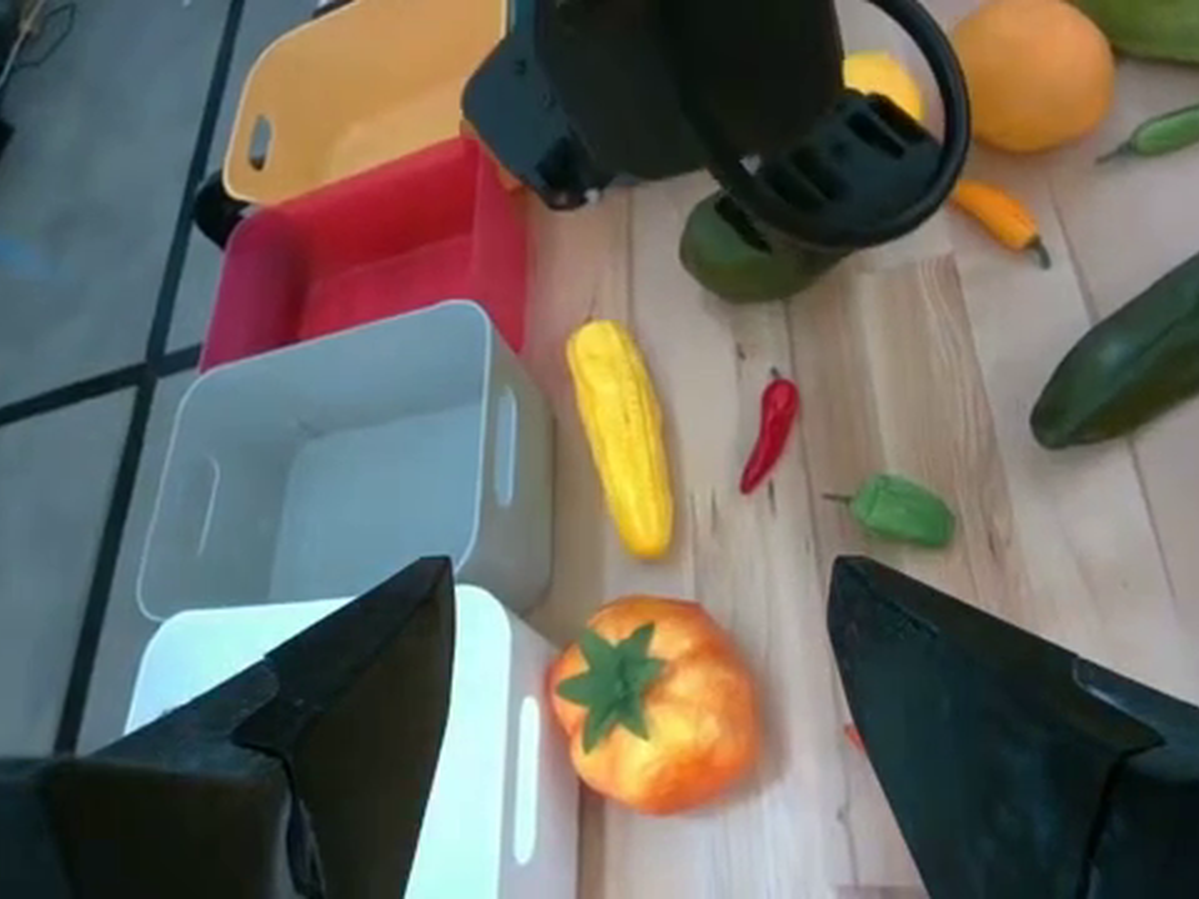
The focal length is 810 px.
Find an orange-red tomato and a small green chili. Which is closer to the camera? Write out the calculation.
Orange-red tomato: pixel (653, 700), depth ≈ 28.6 cm
Small green chili: pixel (905, 510), depth ≈ 31.5 cm
Depths: 28.6 < 31.5
Closer: orange-red tomato
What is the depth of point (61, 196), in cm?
280.1
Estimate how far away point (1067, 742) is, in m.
0.063
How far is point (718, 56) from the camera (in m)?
0.163
